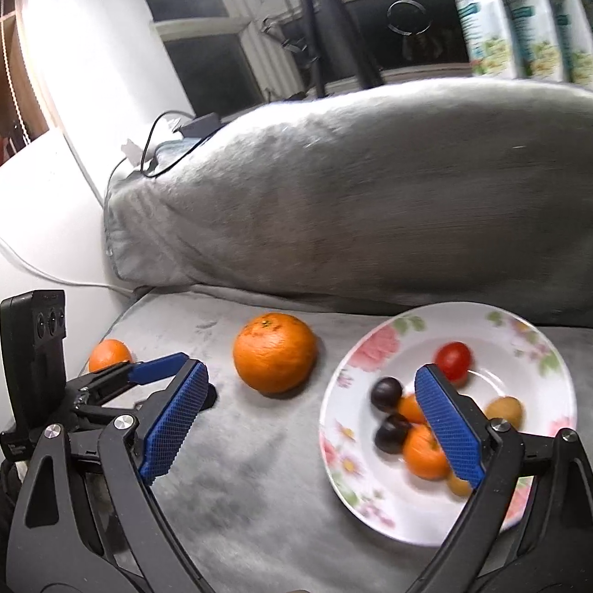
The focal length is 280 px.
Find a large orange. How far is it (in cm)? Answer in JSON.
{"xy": [275, 349], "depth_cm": 21.5}
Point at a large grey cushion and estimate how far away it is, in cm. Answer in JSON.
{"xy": [521, 196], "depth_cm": 13.3}
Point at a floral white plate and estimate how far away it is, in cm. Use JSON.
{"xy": [516, 361], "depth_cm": 16.1}
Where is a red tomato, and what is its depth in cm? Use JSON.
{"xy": [452, 357], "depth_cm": 17.5}
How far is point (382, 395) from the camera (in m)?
0.181
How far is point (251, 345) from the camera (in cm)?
22.2
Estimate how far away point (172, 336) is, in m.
0.355
